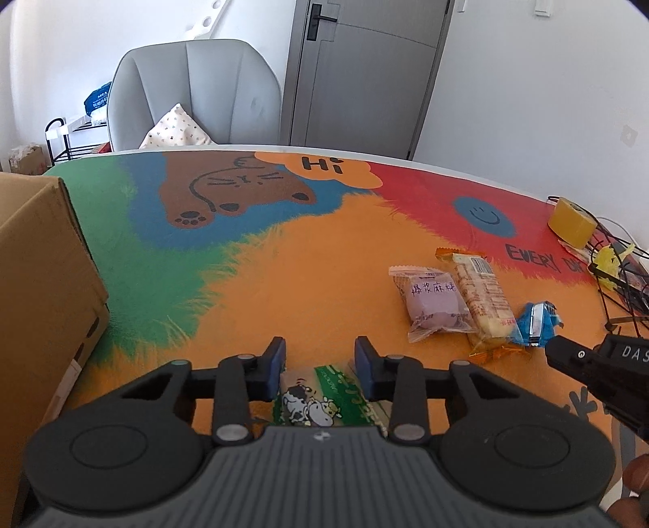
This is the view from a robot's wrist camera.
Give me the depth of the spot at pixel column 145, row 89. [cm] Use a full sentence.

Relative to the camera, the spot at pixel column 145, row 89 sits at a depth of 54 cm.

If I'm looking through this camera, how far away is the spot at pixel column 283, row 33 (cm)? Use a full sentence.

The camera's distance to the spot at pixel column 283, row 33 comes out to 126 cm.

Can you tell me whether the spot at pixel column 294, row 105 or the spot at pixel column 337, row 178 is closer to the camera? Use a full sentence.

Measured from the camera, the closer of the spot at pixel column 294, row 105 and the spot at pixel column 337, row 178 is the spot at pixel column 337, row 178.

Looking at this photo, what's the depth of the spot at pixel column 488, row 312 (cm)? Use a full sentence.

From the viewpoint of this photo, the spot at pixel column 488, row 312 is 18 cm away.

